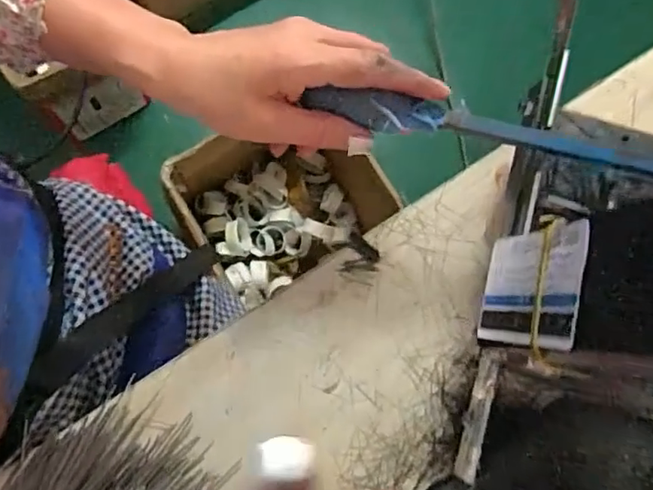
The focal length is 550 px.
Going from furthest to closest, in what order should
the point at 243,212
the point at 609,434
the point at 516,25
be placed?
1. the point at 516,25
2. the point at 243,212
3. the point at 609,434

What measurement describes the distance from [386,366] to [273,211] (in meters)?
0.66

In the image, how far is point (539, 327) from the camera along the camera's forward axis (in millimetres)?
263

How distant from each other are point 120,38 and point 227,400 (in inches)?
9.47

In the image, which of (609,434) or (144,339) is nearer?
(609,434)

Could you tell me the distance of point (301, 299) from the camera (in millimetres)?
392

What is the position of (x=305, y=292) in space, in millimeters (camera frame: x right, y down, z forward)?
(-16, 33, 392)

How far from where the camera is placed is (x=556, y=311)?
0.25 metres

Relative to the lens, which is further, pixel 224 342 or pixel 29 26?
pixel 224 342

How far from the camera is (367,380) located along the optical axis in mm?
389

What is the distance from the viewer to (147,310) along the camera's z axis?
1.499 ft

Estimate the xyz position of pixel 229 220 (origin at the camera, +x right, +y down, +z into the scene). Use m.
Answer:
(-0.175, -0.045, 0.983)

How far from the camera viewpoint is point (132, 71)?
0.30 metres

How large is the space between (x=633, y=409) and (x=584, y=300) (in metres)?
0.17

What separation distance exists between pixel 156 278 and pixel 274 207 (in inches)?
21.62

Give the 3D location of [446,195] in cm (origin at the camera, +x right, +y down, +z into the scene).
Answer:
(8.5, -3.7, 41.2)

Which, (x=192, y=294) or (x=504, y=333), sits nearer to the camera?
(x=504, y=333)

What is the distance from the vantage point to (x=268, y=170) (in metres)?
0.99

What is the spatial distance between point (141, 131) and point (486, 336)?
898 mm

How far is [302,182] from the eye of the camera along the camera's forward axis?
1.03m

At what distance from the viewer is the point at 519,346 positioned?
0.909 feet

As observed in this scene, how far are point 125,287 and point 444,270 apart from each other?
10.00 inches

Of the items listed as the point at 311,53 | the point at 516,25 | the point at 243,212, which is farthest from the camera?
the point at 516,25
